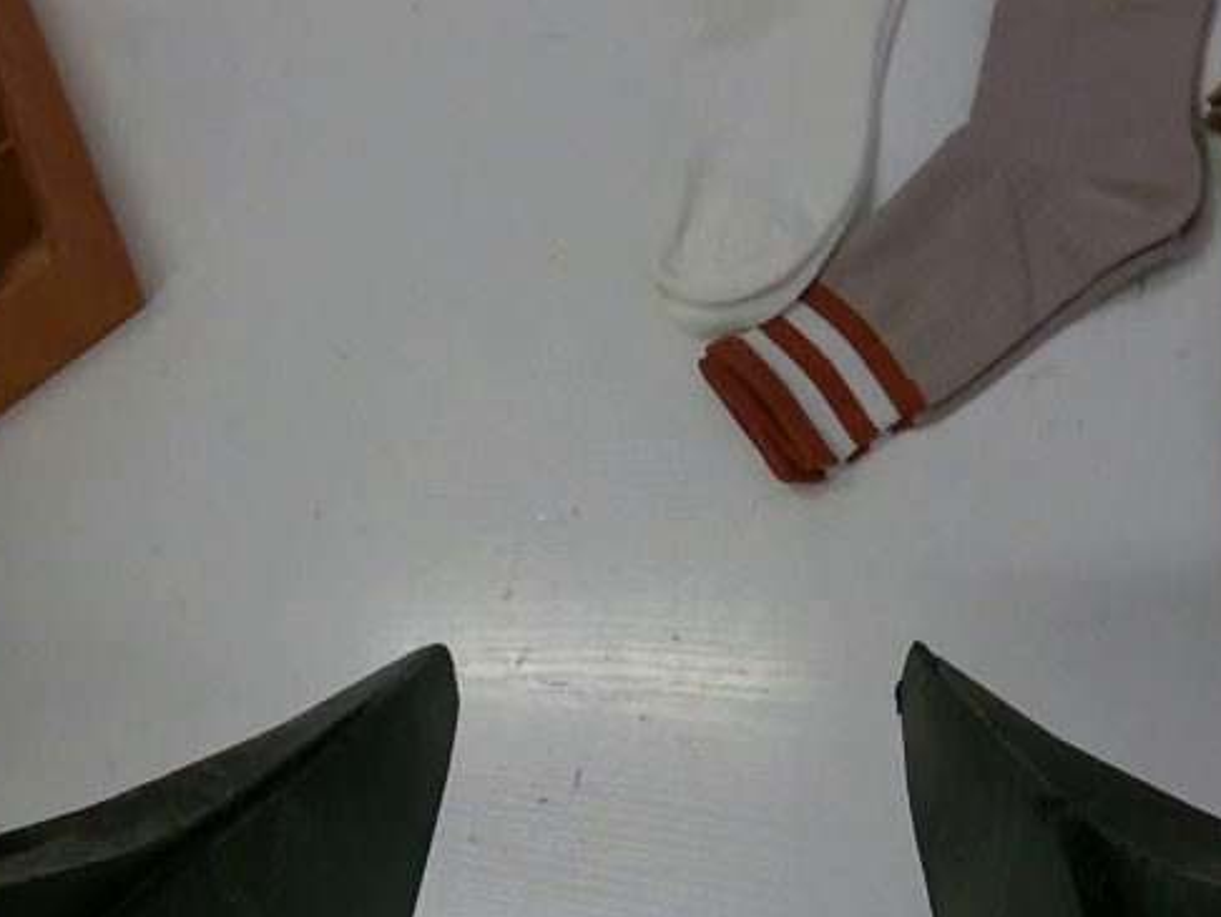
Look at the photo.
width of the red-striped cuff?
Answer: It's about 0.061 meters across.
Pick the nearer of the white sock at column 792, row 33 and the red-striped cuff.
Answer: The nearer one is the red-striped cuff.
